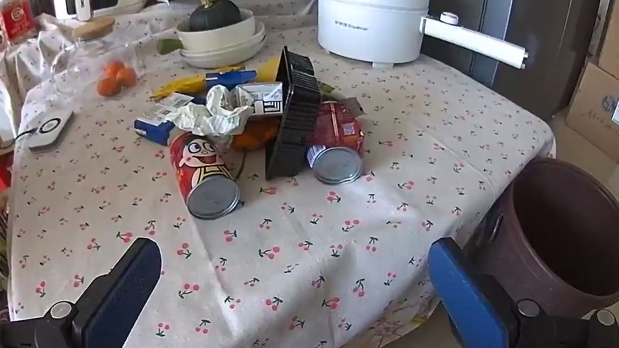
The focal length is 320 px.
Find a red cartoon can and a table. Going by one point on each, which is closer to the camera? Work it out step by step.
Red cartoon can: pixel (202, 175), depth ≈ 28.4 cm
Table: pixel (306, 266), depth ≈ 24.8 cm
Comparison: 24.8 < 28.4
Closer to the camera: table
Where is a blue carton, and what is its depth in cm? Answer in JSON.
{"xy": [152, 127], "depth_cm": 37.3}
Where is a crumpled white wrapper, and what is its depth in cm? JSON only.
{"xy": [215, 113], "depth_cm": 32.2}
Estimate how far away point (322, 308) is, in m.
0.240
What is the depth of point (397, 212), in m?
0.287
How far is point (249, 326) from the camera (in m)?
0.209
